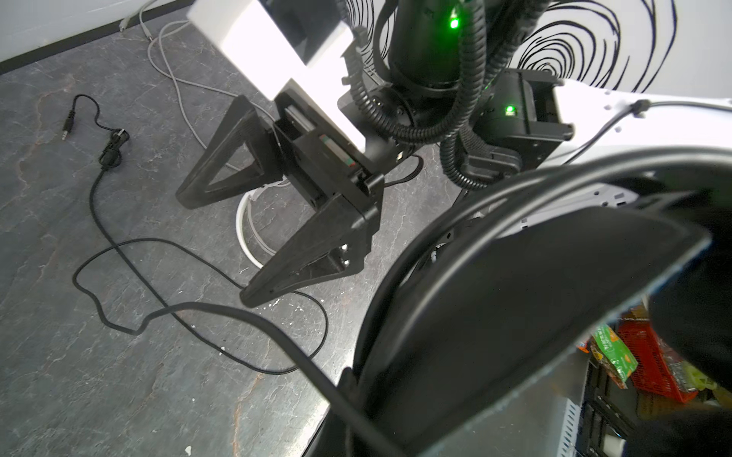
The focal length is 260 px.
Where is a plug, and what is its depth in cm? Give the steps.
Location: (72, 113)
Edges: (65, 137), (72, 109)
Size in pixels = √((72 − 65)² + (137 − 109)²) = 29 px
Physical size ≈ 4.4 cm
Depth = focal length × physical size ÷ size in pixels = 260 × 4.4 ÷ 29 = 39.4 cm
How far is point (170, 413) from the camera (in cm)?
34.6
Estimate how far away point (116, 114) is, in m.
0.43
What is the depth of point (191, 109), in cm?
47.5
